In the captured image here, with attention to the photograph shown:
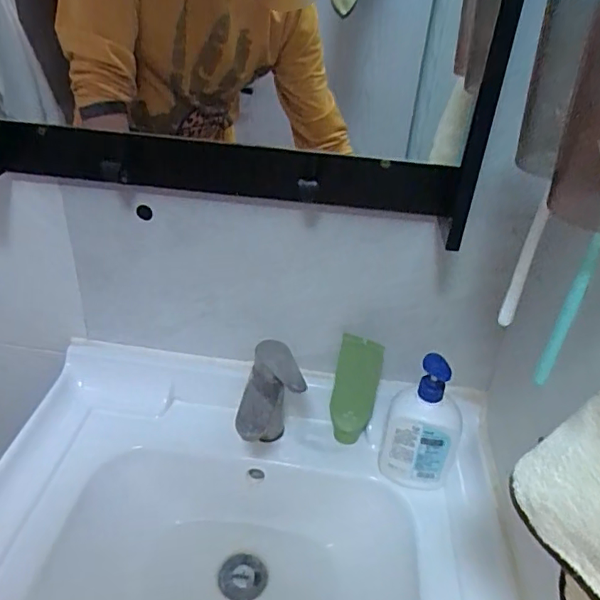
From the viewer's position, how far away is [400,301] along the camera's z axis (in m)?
0.704

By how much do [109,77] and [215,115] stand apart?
26.1 centimetres

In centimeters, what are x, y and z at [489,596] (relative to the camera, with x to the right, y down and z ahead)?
(20.7, 32.5, 58.4)

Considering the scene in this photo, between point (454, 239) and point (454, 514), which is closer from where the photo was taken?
point (454, 239)

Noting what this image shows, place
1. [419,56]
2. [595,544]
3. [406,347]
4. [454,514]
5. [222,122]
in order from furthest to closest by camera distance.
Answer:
[419,56] → [222,122] → [406,347] → [454,514] → [595,544]

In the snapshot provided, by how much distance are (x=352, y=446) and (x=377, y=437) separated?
3.6cm

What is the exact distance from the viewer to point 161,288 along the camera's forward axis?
0.738 meters

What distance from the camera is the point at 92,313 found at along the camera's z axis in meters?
0.783

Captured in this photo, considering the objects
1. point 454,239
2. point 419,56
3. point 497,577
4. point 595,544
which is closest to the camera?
point 595,544

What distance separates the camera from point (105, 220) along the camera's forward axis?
0.683 meters

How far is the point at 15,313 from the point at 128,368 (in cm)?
19.4

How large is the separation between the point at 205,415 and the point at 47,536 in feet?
0.790

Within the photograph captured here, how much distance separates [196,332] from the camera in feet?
2.506

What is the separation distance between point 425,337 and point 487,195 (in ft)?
0.738

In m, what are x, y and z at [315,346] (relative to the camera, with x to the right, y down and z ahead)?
(0.022, 0.067, 0.764)

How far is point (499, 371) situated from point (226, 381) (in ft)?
1.243

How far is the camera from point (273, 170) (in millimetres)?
560

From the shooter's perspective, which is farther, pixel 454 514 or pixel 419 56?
pixel 419 56

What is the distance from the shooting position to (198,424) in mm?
759

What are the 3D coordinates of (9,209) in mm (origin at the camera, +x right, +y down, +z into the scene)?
(-370, -116, 680)

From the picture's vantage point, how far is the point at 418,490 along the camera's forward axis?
693 millimetres

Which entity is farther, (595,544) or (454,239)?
(454,239)

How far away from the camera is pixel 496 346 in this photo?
71.2 cm
